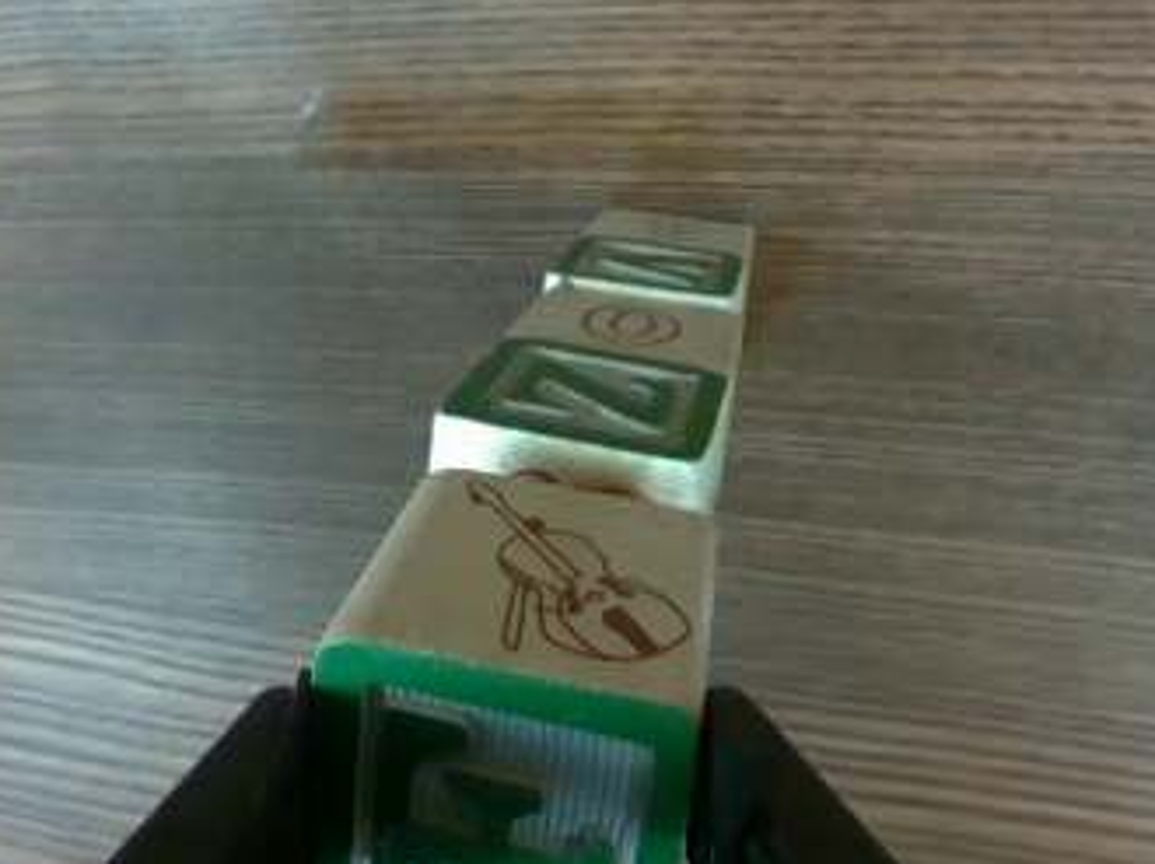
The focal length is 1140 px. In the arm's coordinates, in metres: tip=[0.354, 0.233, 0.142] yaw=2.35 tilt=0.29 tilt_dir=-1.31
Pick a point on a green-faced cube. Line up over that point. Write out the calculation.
Green-faced cube: pixel (523, 627)
Where the gripper would land: (504, 742)
Gap right in the picture ≈ 0.001 m
Gap up in the picture ≈ 0.011 m
Picture right, in the arm's axes = (cos(yaw), sin(yaw)) = (cos(2.35), sin(2.35)) = (-0.703, 0.711)
Picture up, in the arm's axes = (-sin(yaw), cos(yaw)) = (-0.711, -0.703)
Move = gap right × picture right + gap up × picture up = 0.001 × (-0.703, 0.711) + 0.011 × (-0.711, -0.703) = (-0.009, -0.007) m
Goal = tip + move = (0.354, 0.233) + (-0.009, -0.007) = (0.345, 0.226) m
Distance to move = √((-0.009)² + (-0.007)²) = 0.011 m
Already lined up (within 0.02 m)? 0.011 < 0.02, so yes
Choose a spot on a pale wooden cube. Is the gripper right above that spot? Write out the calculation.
Pale wooden cube: pixel (593, 404)
Where the gripper would land: (504, 742)
Gap right in the picture ≈ -0.002 m
Gap up in the picture ≈ 0.014 m
Picture right, in the arm's axes = (cos(yaw), sin(yaw)) = (cos(2.35), sin(2.35)) = (-0.703, 0.711)
Picture up, in the arm's axes = (-sin(yaw), cos(yaw)) = (-0.711, -0.703)
Move = gap right × picture right + gap up × picture up = -0.002 × (-0.703, 0.711) + 0.014 × (-0.711, -0.703) = (-0.009, -0.011) m
Goal = tip + move = (0.354, 0.233) + (-0.009, -0.011) = (0.345, 0.222) m
Distance to move = √((-0.009)² + (-0.011)²) = 0.014 m
Lined up (within 0.02 m)? 0.014 < 0.02, so yes
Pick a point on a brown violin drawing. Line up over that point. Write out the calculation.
Brown violin drawing: pixel (607, 620)
Where the gripper would land: (504, 742)
Gap right in the picture ≈ 0.008 m
Gap up in the picture ≈ 0.011 m
Picture right, in the arm's axes = (cos(yaw), sin(yaw)) = (cos(2.35), sin(2.35)) = (-0.703, 0.711)
Picture up, in the arm's axes = (-sin(yaw), cos(yaw)) = (-0.711, -0.703)
Move = gap right × picture right + gap up × picture up = 0.008 × (-0.703, 0.711) + 0.011 × (-0.711, -0.703) = (-0.013, -0.002) m
Goal = tip + move = (0.354, 0.233) + (-0.013, -0.002) = (0.341, 0.231) m
Distance to move = √((-0.013)² + (-0.002)²) = 0.013 m
Already lined up (within 0.02 m)? 0.013 < 0.02, so yes
